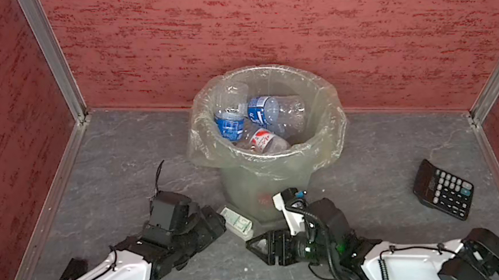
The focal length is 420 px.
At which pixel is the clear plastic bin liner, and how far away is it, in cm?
(319, 137), 80.1 cm
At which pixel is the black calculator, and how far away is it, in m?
(455, 194), 1.039 m
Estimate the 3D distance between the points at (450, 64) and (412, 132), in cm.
20.7
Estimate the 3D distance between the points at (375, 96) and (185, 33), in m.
0.569
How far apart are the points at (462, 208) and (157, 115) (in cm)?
86.2
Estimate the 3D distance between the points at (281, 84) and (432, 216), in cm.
49.2
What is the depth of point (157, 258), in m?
0.643
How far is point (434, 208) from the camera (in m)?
1.026
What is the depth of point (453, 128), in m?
1.203
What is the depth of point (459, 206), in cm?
101.9
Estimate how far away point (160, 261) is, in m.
0.653
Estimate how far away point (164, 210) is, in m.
0.700
